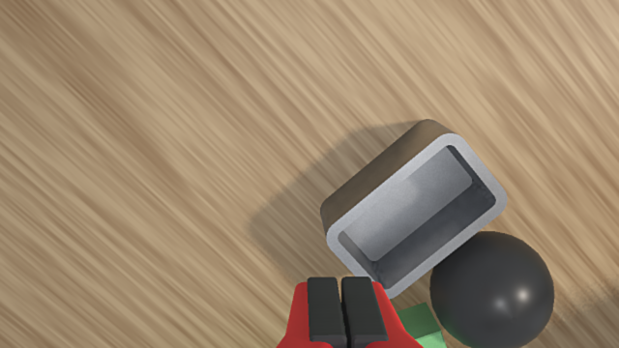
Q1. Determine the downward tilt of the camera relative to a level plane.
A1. 75°

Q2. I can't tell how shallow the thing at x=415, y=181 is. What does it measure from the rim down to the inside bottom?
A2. 1.5 inches

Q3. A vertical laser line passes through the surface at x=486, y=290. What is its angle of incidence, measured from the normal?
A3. 36°

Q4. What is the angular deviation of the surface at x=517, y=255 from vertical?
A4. 29°

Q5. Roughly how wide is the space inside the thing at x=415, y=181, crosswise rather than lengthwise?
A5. 1.7 inches

